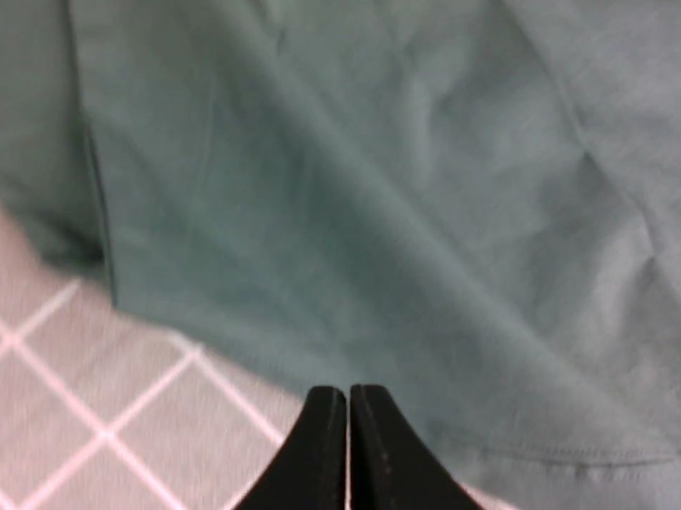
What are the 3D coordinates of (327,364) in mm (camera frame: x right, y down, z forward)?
(-5, 38, 222)

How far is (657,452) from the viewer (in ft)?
0.75

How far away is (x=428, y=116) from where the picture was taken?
0.25 m

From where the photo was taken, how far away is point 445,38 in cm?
25.6

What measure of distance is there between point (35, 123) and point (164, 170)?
2.10 inches

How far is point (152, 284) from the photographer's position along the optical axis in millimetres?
223

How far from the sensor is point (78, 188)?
0.757ft

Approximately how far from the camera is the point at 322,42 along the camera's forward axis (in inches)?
10.15

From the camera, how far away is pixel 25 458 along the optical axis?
21.5 centimetres

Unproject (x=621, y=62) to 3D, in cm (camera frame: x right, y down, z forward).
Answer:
(11.1, -7.6, 25.9)

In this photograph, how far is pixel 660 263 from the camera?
0.794ft

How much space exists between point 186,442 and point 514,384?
116mm

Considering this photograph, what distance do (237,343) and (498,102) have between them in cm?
13.5

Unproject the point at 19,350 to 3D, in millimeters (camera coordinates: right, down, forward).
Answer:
(-112, 33, 223)

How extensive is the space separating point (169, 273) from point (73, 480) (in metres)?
0.08

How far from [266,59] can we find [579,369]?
0.545 ft

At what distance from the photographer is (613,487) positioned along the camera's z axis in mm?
222

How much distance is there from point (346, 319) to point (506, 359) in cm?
5.9
